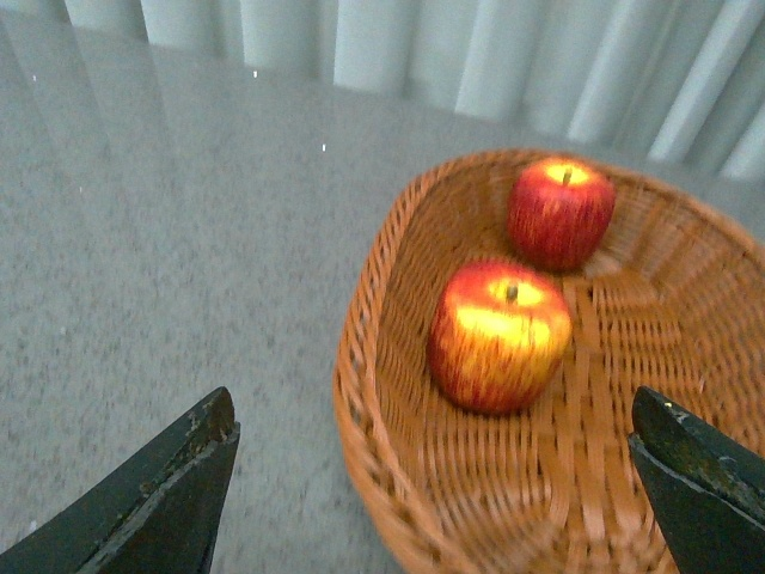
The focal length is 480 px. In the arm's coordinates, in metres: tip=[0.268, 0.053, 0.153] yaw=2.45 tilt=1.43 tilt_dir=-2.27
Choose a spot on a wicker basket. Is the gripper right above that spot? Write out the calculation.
Wicker basket: pixel (532, 490)
Where the gripper would land: (381, 550)
Gap right in the image ≈ 0.074 m
Gap up in the image ≈ 0.048 m
Image right, in the arm's axes = (cos(yaw), sin(yaw)) = (cos(2.45), sin(2.45)) = (-0.770, 0.638)
Image up, in the arm's axes = (-sin(yaw), cos(yaw)) = (-0.638, -0.770)
Move = gap right * image right + gap up * image up = 0.074 * (-0.770, 0.638) + 0.048 * (-0.638, -0.770) = (-0.088, 0.010) m
Goal = tip + move = (0.268, 0.053) + (-0.088, 0.010) = (0.180, 0.063) m
Distance to move = sqrt((-0.088)^2 + 0.010^2) = 0.089 m
Lined up (within 0.02 m)? 0.089 >= 0.02, so no
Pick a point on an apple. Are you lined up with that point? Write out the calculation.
Apple: pixel (500, 328)
Where the gripper would land: (381, 550)
Gap right in the image ≈ 0.051 m
Gap up in the image ≈ 0.092 m
Image right, in the arm's axes = (cos(yaw), sin(yaw)) = (cos(2.45), sin(2.45)) = (-0.770, 0.638)
Image up, in the arm's axes = (-sin(yaw), cos(yaw)) = (-0.638, -0.770)
Move = gap right * image right + gap up * image up = 0.051 * (-0.770, 0.638) + 0.092 * (-0.638, -0.770) = (-0.098, -0.038) m
Goal = tip + move = (0.268, 0.053) + (-0.098, -0.038) = (0.170, 0.015) m
Distance to move = sqrt((-0.098)^2 + (-0.038)^2) = 0.105 m
Lined up (within 0.02 m)? 0.105 >= 0.02, so no
